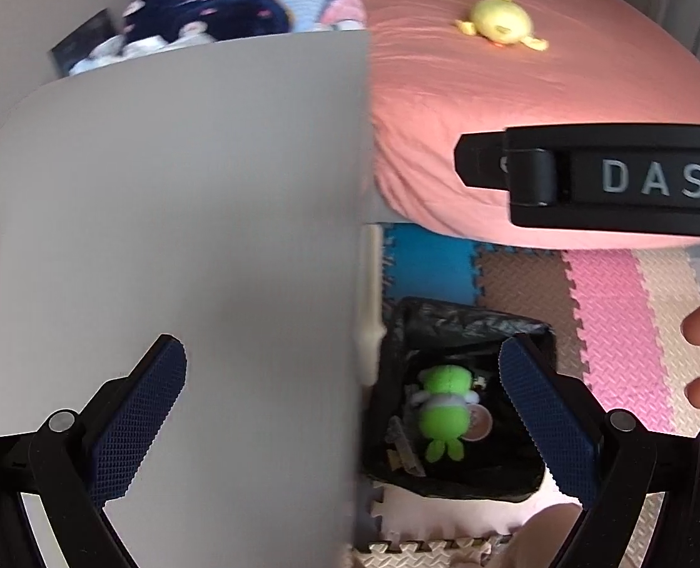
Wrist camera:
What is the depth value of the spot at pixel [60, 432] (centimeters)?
About 6.1 cm.

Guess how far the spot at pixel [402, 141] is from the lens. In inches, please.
About 30.3 in.

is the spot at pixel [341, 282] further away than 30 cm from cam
Nope.

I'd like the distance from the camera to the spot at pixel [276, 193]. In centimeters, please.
About 21.7 cm.

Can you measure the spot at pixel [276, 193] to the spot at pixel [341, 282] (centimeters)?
About 7.3 cm.

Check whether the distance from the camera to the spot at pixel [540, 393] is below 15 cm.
Yep.

